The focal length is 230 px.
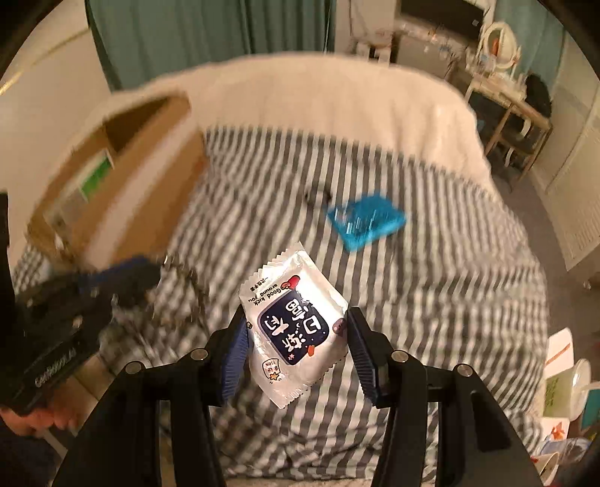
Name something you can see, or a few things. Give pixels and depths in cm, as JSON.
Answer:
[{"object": "checked bed cover", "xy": [431, 262], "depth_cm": 23.8}, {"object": "white sachet", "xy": [296, 325], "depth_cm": 9.7}]

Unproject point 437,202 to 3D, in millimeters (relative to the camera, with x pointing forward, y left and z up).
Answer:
(277, -194, 69)

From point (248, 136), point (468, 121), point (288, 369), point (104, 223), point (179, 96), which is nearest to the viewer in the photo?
point (288, 369)

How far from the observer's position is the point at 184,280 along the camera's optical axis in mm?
254

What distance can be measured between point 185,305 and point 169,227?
0.106 metres

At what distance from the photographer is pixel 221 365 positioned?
67 millimetres

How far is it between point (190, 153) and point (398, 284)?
1.048 ft

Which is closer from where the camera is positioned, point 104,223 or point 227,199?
point 104,223

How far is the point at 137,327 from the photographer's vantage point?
20.7 centimetres

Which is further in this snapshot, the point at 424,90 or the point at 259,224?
the point at 424,90

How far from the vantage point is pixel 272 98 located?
38.3cm

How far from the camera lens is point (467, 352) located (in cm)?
18.5

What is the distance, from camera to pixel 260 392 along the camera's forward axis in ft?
0.591

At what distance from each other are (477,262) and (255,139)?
38.1 cm

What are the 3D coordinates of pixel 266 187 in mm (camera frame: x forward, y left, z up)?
(316, 45, 91)

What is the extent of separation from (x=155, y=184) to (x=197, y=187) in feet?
0.338

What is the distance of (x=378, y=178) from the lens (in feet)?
1.028

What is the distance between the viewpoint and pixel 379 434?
16.0 cm
